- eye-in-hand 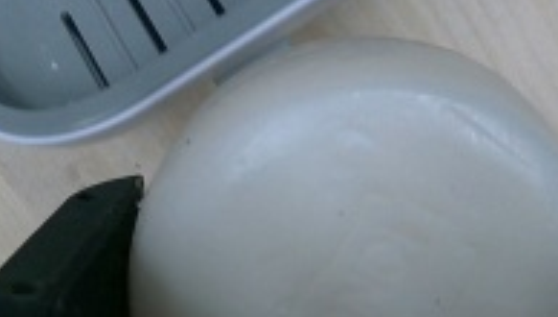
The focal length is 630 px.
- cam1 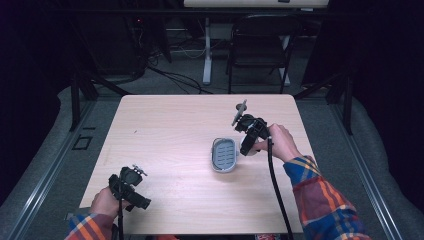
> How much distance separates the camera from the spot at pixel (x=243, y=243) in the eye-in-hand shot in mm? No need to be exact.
77 mm.
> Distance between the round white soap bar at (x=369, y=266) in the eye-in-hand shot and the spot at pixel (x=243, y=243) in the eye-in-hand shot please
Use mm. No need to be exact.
Estimated: 16 mm.
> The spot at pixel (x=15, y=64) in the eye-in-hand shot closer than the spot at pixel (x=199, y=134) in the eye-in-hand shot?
no
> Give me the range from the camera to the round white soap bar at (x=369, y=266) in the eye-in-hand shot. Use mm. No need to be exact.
It's about 76 mm away.
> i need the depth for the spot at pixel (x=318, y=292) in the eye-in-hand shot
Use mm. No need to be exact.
Estimated at 77 mm.
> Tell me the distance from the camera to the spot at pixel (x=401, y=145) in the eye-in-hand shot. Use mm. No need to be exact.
The spot at pixel (x=401, y=145) in the eye-in-hand shot sits about 73 mm away.
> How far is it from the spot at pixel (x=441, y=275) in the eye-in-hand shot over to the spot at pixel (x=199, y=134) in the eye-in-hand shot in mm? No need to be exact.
Straight line: 35 mm.
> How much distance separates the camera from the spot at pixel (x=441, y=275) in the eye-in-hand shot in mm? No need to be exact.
About 76 mm from the camera.
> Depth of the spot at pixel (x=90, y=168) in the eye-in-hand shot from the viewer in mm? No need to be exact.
About 197 mm from the camera.
